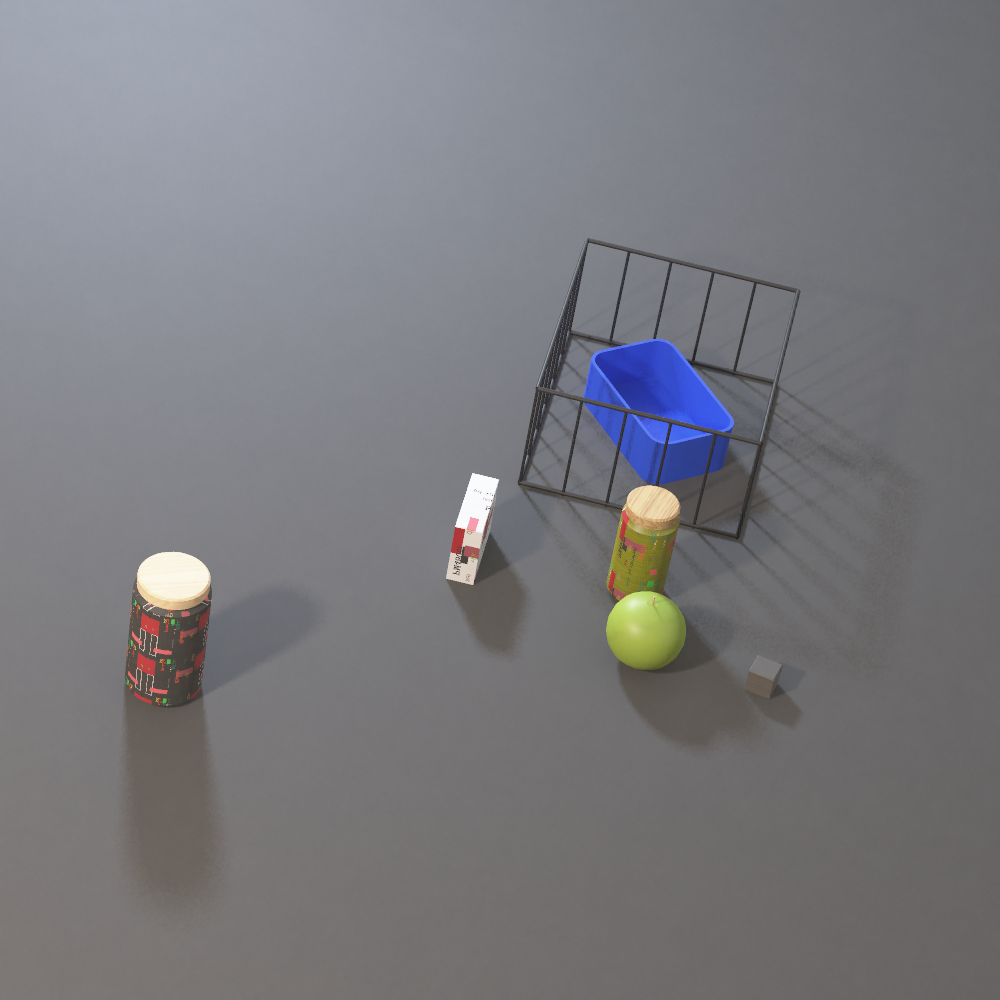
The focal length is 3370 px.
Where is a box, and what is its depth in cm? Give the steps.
Position in the image: (472, 529)
Opposite edges: (459, 581), (485, 476)
Size in pixels = √((485 - 459)² + (581 - 476)²) = 108 px
Actual size ≈ 11.4 cm
Distance from the camera = focal length × actual size / size in pixels = 3370 × 11.4 / 108 = 355.7 cm
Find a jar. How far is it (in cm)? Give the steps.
Position in the image: (644, 542)
Opposite edges: (634, 592), (657, 487)
Size in pixels = √((657 - 634)² + (592 - 487)²) = 107 px
Actual size ≈ 11.5 cm
Distance from the camera = focal length × actual size / size in pixels = 3370 × 11.5 / 107 = 362.2 cm
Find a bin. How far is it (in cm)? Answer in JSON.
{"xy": [662, 393], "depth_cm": 381.4}
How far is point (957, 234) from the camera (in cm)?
413.2
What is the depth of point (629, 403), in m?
3.79
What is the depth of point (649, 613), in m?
3.43
